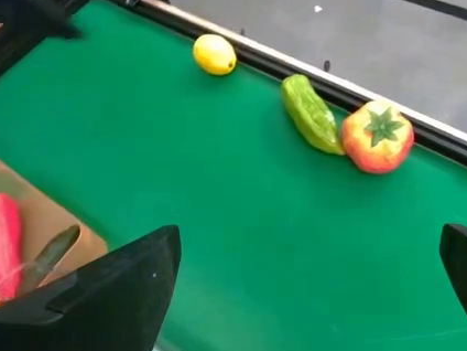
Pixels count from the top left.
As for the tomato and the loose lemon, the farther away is the loose lemon.
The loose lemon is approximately 61 mm in width.
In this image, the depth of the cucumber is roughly 435 mm.
